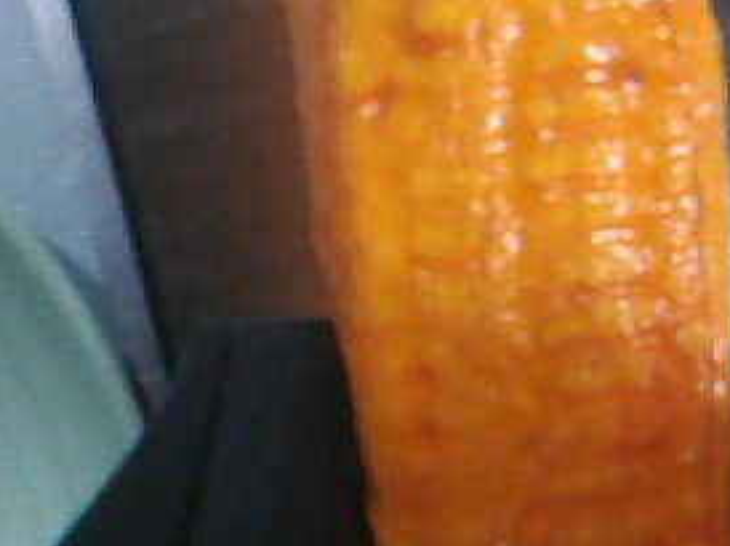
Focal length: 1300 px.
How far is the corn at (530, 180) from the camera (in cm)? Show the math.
Actual size ≈ 3.2 cm
Opposite edges: (314, 200), (727, 163)
Size in pixels = √((727 - 314)² + (200 - 163)²) = 415 px
Distance from the camera = focal length · actual size / size in pixels = 1300 · 3.2 / 415 = 10.0 cm
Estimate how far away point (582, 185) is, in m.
0.10
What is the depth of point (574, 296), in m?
0.10
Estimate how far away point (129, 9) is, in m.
0.18
